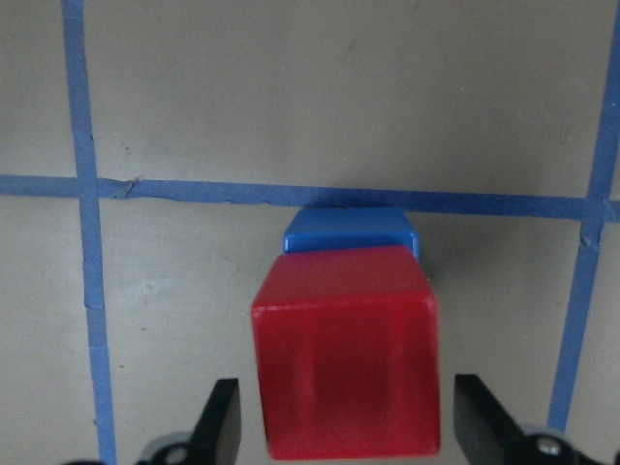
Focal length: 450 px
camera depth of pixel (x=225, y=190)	213 mm
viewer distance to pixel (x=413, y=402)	122 mm
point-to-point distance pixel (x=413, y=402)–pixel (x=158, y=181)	154 mm
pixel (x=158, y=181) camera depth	214 mm
